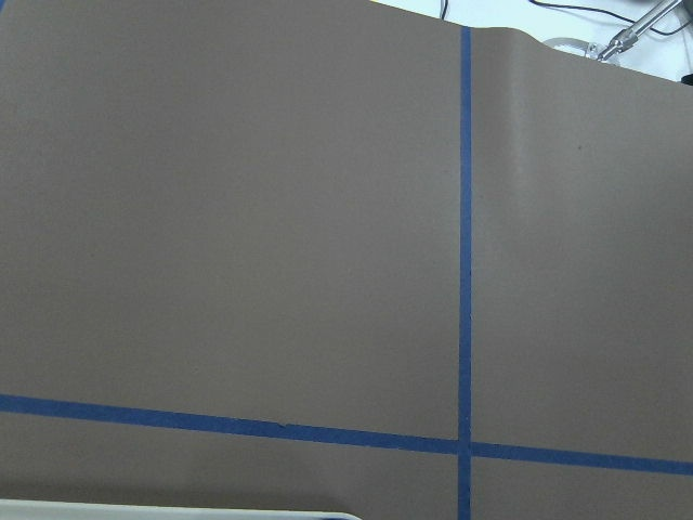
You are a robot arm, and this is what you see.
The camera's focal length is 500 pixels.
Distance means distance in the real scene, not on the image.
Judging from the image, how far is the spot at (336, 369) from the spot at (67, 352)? 7.0 inches.
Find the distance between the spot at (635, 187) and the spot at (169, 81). 17.1 inches.
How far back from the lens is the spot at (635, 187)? 19.1 inches.
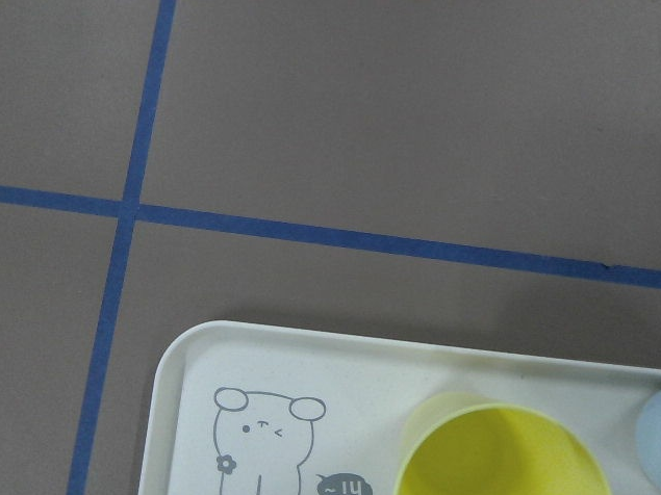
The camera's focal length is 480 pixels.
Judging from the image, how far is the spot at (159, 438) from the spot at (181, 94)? 7.6 inches.
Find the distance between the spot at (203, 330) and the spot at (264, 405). 2.0 inches.
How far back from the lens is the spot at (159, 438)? 10.0 inches.
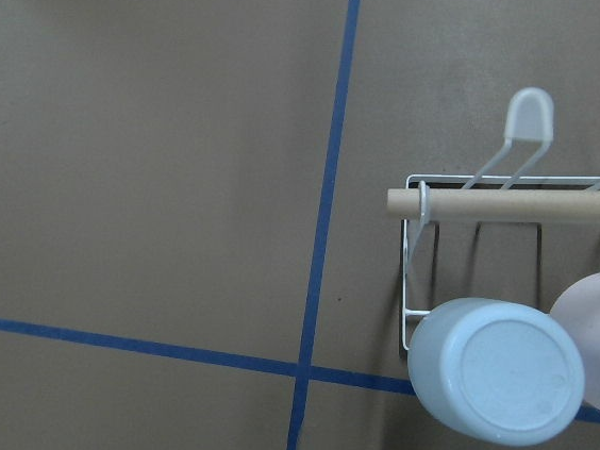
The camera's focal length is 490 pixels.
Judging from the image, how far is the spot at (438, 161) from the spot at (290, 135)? 4.8 inches.
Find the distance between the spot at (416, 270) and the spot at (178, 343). 7.7 inches.
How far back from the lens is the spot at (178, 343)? 15.5 inches.
